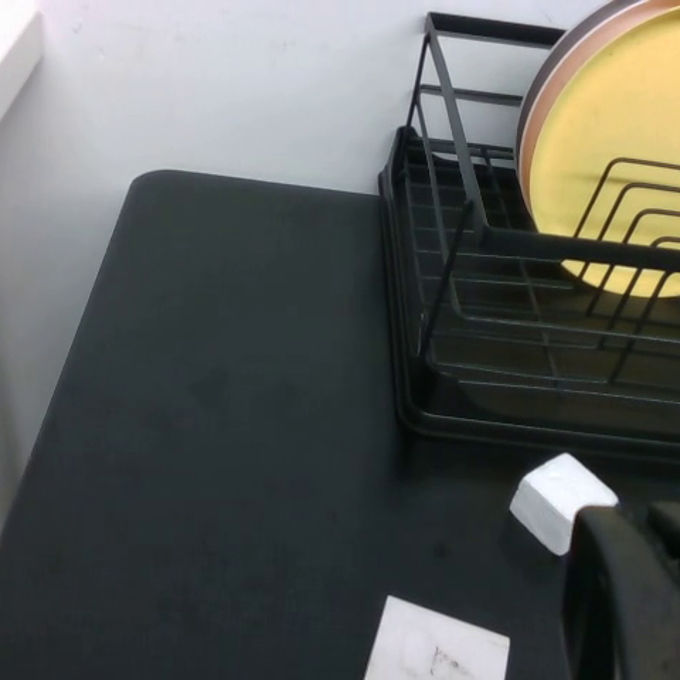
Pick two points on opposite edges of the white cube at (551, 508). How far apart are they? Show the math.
Physical size ~ 4.2 cm
Edge pixels: (529, 531), (588, 472)
Apparent size = sqrt((588 - 529)**2 + (531 - 472)**2) = 83 px
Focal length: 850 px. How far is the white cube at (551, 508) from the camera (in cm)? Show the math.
Depth = focal length * physical size / apparent size = 850 * 4.2 / 83 = 43.0 cm
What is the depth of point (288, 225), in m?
0.656
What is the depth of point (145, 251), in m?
0.604
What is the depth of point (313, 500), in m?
0.440
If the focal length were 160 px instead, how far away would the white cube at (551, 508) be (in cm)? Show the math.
Depth = focal length * physical size / apparent size = 160 * 4.2 / 83 = 8.1 cm
